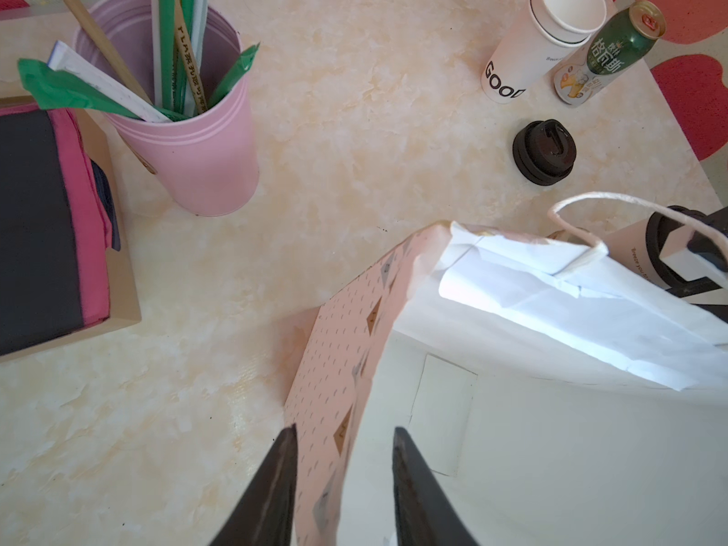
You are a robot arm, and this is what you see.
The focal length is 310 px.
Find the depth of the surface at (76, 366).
11.0 inches
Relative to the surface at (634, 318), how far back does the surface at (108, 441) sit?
5.9 inches
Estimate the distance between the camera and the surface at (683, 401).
7.5 inches
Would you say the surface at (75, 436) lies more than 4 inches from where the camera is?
yes
